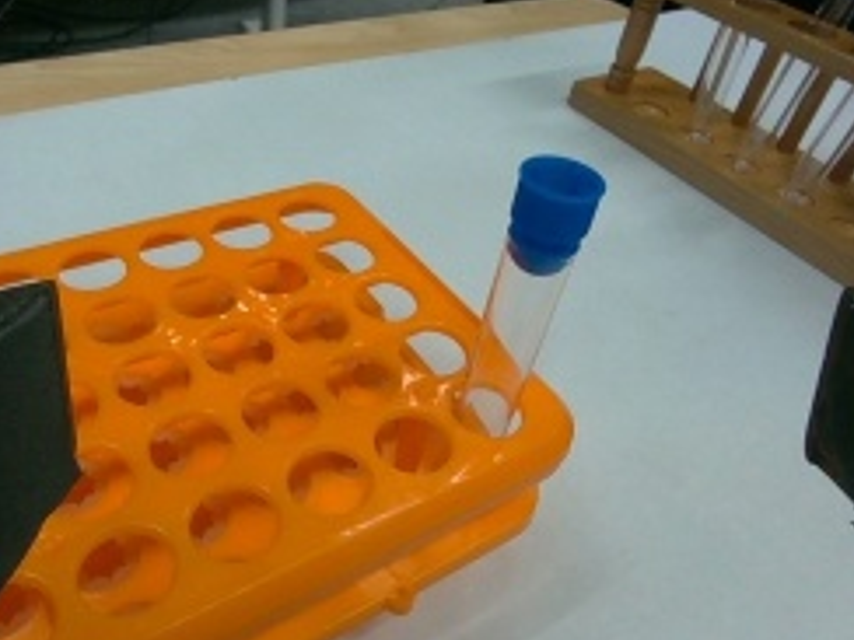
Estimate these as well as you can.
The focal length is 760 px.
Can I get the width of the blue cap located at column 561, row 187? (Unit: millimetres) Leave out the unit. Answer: 14
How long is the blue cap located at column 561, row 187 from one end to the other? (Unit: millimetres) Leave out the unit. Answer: 23
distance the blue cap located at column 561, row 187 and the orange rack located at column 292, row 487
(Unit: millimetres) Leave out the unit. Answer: 86
